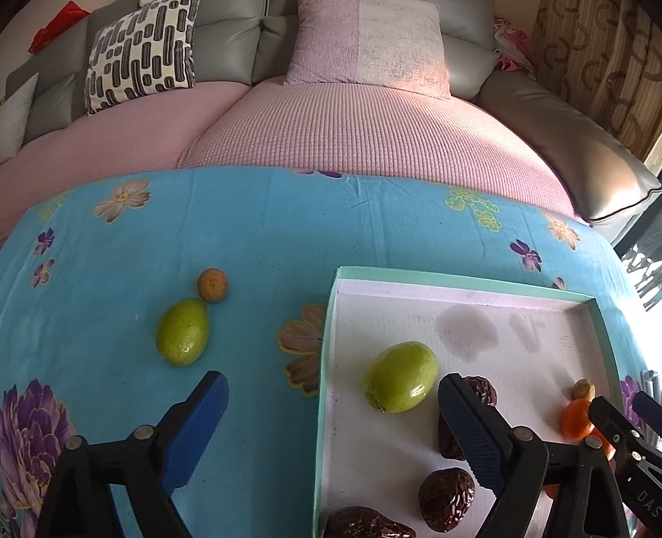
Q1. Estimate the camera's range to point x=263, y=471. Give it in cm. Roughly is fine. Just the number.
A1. 14

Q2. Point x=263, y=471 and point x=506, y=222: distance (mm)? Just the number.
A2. 364

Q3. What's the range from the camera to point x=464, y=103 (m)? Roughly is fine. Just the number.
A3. 0.60

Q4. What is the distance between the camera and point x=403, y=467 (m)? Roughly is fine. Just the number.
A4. 0.14

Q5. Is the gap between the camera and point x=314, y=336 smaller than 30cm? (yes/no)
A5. yes

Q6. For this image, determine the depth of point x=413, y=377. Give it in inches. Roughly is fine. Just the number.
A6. 6

